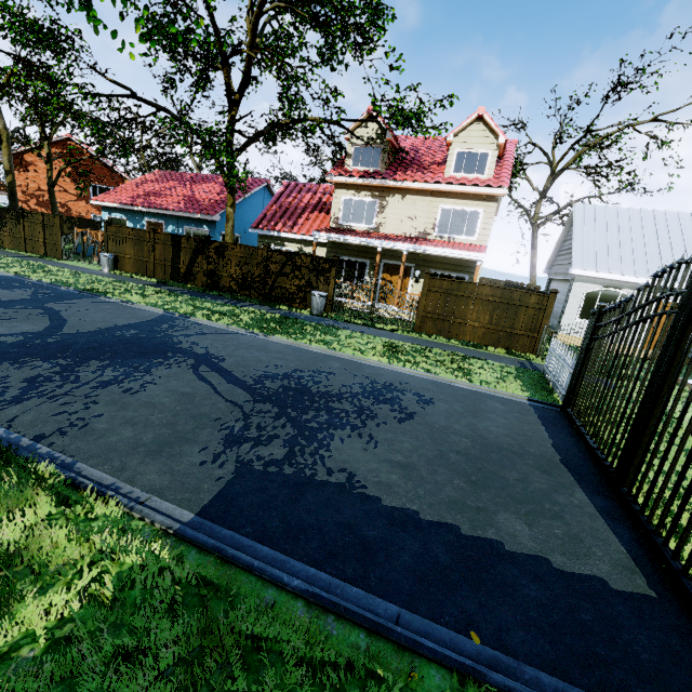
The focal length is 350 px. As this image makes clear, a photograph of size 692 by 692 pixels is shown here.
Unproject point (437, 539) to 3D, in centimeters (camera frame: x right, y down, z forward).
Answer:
(100, 211, 378)

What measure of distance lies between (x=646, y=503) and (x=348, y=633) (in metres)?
4.21

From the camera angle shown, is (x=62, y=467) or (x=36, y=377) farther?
(x=36, y=377)

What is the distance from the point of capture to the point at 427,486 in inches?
183

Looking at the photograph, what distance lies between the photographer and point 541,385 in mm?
9734

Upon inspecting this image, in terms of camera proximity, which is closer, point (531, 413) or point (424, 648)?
point (424, 648)

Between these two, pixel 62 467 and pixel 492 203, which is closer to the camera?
pixel 62 467

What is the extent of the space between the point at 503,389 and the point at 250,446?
6.79 meters

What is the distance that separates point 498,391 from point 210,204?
2093cm

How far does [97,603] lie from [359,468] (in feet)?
9.93

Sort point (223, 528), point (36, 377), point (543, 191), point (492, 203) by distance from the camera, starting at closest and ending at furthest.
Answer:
point (223, 528), point (36, 377), point (492, 203), point (543, 191)

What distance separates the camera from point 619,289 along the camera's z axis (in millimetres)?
15016

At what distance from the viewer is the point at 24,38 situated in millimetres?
11898

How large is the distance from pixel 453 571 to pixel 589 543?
1906 millimetres

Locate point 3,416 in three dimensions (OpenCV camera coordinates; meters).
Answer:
(-4.79, 0.99, 4.85)

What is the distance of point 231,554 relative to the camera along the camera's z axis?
10.5 ft

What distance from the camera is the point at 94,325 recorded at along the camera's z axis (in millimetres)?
9406

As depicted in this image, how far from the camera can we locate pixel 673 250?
14.8 meters

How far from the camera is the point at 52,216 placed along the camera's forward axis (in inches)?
785

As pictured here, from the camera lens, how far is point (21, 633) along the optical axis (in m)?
2.36

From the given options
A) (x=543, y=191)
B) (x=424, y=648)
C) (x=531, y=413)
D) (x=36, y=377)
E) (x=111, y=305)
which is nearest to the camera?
(x=424, y=648)

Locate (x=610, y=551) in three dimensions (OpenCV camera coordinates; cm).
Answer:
(302, 236, 396)

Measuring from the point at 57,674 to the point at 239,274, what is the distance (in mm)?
15580
